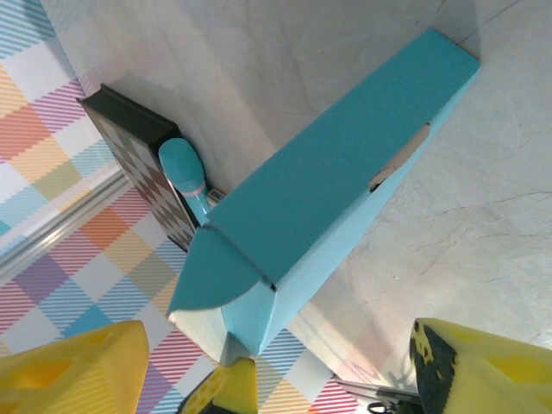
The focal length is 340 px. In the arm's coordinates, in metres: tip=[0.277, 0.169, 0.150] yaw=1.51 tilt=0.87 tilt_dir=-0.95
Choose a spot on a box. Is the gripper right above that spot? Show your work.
Box: pixel (328, 190)
Going straight down, the gripper lands at: (483, 98)
Error right in the picture ≈ -0.016 m
Error up in the picture ≈ 0.012 m, ignoring height (the point only appears below the landing spot because of the viewpoint)
Picture right, in the arm's axes = (cos(yaw), sin(yaw)) = (cos(1.51), sin(1.51)) = (0.061, 0.998)
Picture up, in the arm's axes = (-sin(yaw), cos(yaw)) = (-0.998, 0.061)
Move = error right · picture right + error up · picture up = -0.016 · (0.061, 0.998) + 0.012 · (-0.998, 0.061) = (-0.013, -0.015) m
Target = tip + move = (0.277, 0.169) + (-0.013, -0.015) = (0.264, 0.154) m
Length of the move = √((-0.013)² + (-0.015)²) = 0.01985 m
Lined up (within 0.02 m)? 0.01985 < 0.02, so yes
